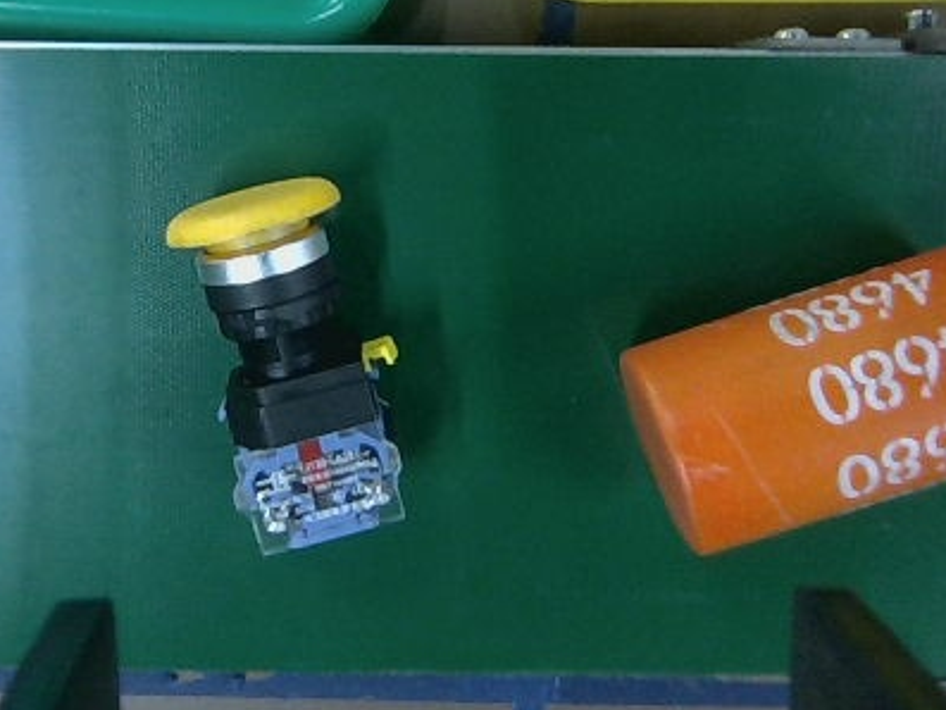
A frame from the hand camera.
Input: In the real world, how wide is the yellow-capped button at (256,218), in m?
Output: Roughly 0.013 m.
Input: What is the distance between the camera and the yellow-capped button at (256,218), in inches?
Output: Roughly 9.0 in from the viewpoint.
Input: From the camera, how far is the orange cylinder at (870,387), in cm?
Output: That's 21.8 cm.
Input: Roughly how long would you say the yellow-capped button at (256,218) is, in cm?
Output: Best guess, 3.7 cm.
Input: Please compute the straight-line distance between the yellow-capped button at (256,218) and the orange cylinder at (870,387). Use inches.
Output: About 5.0 in, straight-line.
